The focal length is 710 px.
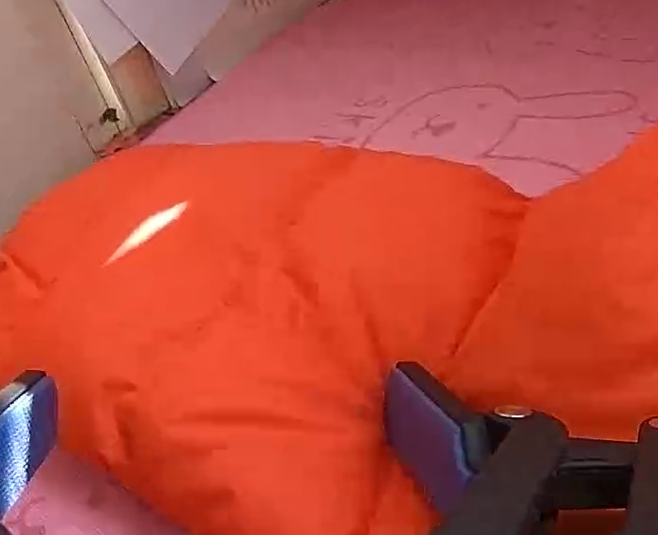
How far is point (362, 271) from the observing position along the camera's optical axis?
177 millimetres

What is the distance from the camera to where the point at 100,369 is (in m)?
0.168

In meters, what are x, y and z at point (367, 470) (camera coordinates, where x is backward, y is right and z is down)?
(-0.139, 0.008, 0.041)

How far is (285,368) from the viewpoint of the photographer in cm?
15.7

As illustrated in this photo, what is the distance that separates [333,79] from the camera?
33.5 cm

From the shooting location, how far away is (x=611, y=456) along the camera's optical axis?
0.098 metres

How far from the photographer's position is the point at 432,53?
32.6 centimetres

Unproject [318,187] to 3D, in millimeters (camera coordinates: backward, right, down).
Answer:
(-207, -3, -23)

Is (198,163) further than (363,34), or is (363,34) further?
(363,34)

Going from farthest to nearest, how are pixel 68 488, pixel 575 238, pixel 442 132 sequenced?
pixel 442 132 > pixel 68 488 > pixel 575 238

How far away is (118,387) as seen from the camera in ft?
0.534

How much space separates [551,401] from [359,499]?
41mm

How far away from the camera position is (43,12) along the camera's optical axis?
1.027 feet

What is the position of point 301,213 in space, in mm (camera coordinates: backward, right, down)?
(-198, -8, -15)

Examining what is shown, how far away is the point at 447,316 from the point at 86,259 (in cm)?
11.0

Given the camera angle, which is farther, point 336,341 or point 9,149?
point 9,149

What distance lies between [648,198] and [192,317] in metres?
0.112

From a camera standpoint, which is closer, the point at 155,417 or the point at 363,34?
the point at 155,417

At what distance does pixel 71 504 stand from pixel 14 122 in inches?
8.36

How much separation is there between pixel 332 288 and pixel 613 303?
0.229 feet

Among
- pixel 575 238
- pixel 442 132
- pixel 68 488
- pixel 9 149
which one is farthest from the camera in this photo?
pixel 9 149

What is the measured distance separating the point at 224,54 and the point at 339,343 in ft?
0.885

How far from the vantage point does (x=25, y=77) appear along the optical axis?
31.3cm
